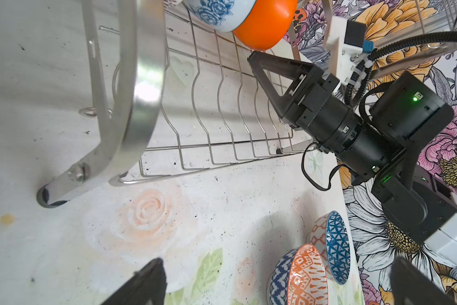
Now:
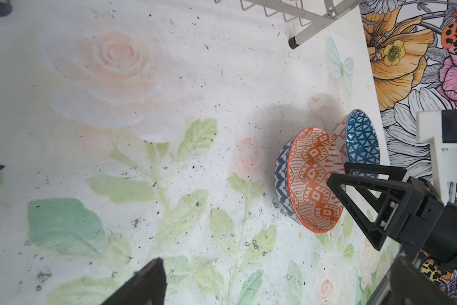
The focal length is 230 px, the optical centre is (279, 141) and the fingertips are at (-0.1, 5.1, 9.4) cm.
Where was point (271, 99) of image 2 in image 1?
[263, 211]
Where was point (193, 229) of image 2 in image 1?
out of view
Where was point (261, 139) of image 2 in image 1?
[256, 254]
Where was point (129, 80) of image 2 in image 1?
[155, 233]
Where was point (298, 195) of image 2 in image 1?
[288, 304]
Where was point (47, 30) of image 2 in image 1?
[94, 207]
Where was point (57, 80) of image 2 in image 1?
[98, 255]
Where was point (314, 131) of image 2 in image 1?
[298, 237]
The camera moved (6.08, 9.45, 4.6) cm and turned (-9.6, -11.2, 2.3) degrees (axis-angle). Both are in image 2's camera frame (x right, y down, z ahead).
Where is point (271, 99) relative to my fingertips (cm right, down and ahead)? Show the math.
In image 1: (263, 211)
Lens distortion: small, but non-square pixels can throw off triangulation
Depth by eye ~ 31.7 cm
Right of the camera ~ -1.1 cm
Down from the camera ~ -5.5 cm
From the fingertips = (right, down, depth) - fingertips = (-1.1, -5.5, 31.7) - (-0.1, 5.1, 9.4) = (-1.0, -10.6, 22.3) cm
Between the fingers? no
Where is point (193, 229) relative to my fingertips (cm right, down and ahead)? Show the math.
In image 1: out of view, so can't triangulate
Depth by eye ~ 21.5 cm
Right of the camera ~ -8.1 cm
Down from the camera ~ 7.6 cm
From the fingertips = (right, down, depth) - fingertips = (-8.1, 7.6, 21.5) - (-0.1, 5.1, 9.4) = (-8.0, 2.5, 12.1) cm
Between the fingers? no
